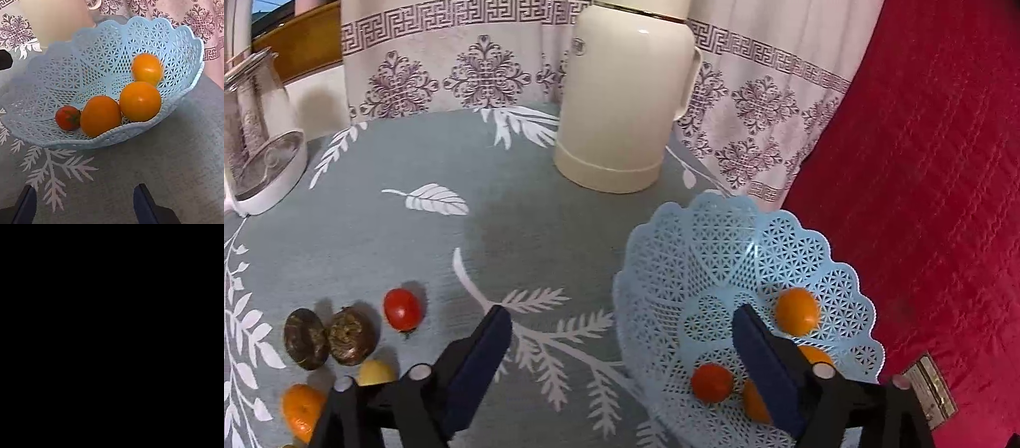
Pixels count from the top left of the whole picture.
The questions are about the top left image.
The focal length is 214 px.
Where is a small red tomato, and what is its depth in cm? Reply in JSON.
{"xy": [68, 117], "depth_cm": 21.1}
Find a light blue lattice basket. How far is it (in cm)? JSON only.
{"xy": [94, 68], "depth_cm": 28.4}
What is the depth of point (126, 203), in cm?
14.4
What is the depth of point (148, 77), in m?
0.199
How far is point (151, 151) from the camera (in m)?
0.168
